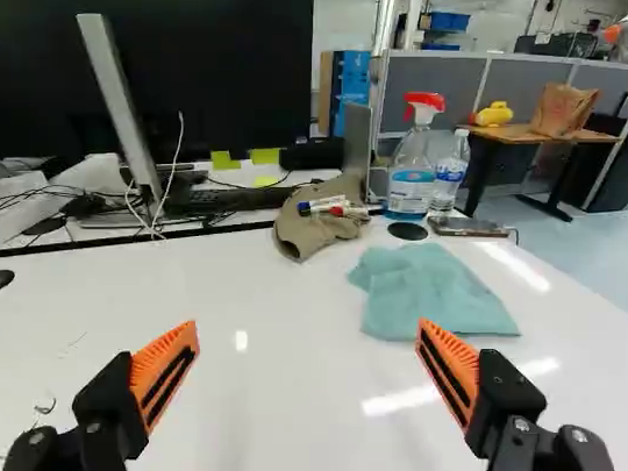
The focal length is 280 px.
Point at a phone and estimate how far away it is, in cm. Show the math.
Pixel: (444, 226)
Edge pixels: (431, 225), (504, 228)
Apparent size = √((504 - 431)² + (228 - 225)²) = 73 px
True size ≈ 16.7 cm
Distance = focal length × true size / apparent size = 280 × 16.7 / 73 = 64.1 cm
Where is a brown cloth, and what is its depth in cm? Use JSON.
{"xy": [301, 237], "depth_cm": 57.1}
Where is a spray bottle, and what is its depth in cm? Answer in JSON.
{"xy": [411, 171], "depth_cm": 62.4}
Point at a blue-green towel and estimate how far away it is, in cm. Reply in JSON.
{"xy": [413, 284], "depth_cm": 41.6}
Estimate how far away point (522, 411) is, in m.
0.10
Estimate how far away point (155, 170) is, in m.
0.64
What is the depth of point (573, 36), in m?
1.88
